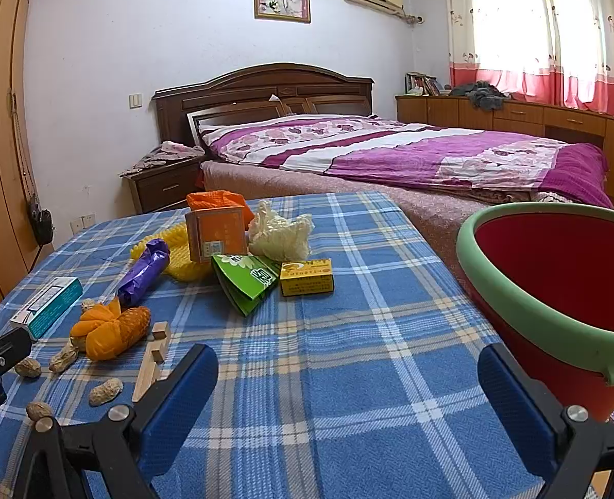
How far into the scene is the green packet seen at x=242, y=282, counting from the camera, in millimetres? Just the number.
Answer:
229
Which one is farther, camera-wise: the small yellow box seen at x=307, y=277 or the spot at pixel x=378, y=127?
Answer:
spot at pixel x=378, y=127
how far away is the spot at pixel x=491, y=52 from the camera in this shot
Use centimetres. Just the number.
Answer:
244.0
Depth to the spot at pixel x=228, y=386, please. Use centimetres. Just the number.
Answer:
16.8
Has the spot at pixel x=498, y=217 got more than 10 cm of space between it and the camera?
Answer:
Yes
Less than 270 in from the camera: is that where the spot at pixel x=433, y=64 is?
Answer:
Yes
